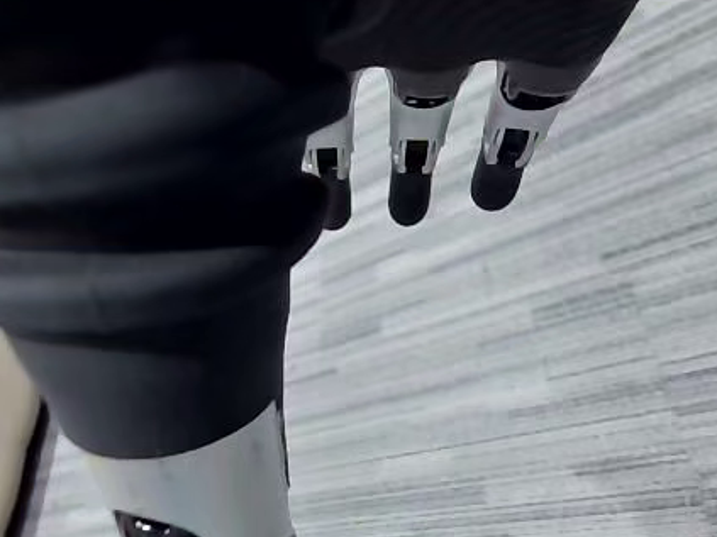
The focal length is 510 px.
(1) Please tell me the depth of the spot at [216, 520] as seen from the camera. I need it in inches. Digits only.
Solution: 2.8
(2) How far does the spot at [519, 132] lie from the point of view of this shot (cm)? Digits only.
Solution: 15.0
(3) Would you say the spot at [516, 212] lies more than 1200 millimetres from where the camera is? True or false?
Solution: False
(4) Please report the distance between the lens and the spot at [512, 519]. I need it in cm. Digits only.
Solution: 57.7
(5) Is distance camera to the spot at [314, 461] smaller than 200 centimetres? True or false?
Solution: True
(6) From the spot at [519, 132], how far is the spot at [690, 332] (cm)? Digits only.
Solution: 51.7
